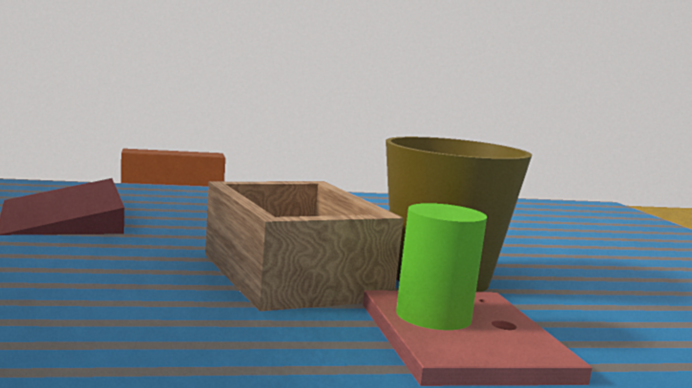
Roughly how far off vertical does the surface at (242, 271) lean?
~0°.
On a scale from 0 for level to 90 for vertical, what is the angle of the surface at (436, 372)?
~88°.
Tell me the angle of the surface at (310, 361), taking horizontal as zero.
~0°.
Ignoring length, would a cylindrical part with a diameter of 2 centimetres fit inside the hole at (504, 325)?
No.
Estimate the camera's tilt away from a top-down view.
~79°.
